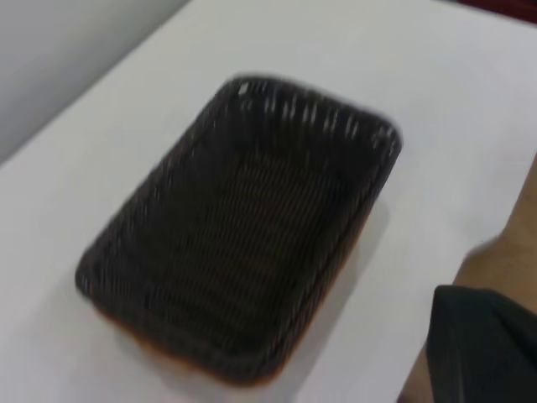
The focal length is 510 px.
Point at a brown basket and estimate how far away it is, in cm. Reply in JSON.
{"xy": [252, 380], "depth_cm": 40.7}
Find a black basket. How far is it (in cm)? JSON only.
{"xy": [243, 235], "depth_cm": 58.4}
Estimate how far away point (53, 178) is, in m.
0.67
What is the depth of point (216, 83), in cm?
75.8
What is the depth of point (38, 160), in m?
0.69
